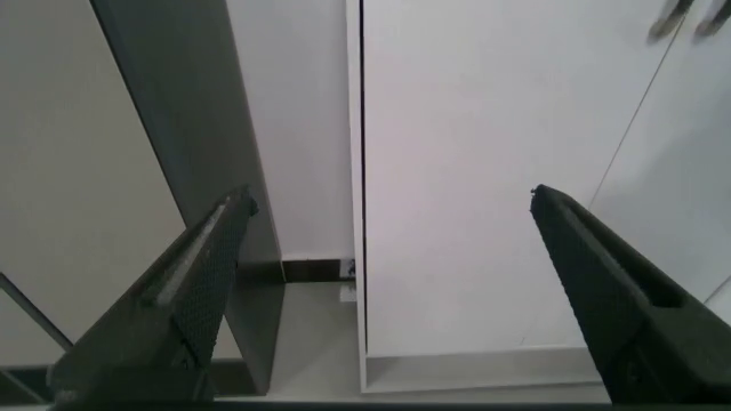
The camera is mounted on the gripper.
[request] Depth to the point at (314, 331), please. Roughly is fine.
[reply] Close to 64 cm.
[request] So how far away from us is point (80, 185) in this picture? Roughly is fine.
[reply] That's 30 cm.
[request] i need the depth for point (310, 204)
Roughly is fine.
[reply] Roughly 63 cm from the viewpoint.
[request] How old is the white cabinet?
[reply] I can't tell the cabinet's age from this photo.
[request] Point (80, 185) and the point at (314, 331): distance? Roughly is fine.
[reply] ~44 cm
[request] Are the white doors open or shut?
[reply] The white doors appear to be shut.
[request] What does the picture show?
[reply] Two dark gripper fingers are in front of white cabinet doors, with a grey piece of furniture on the left and a narrow gap between them.
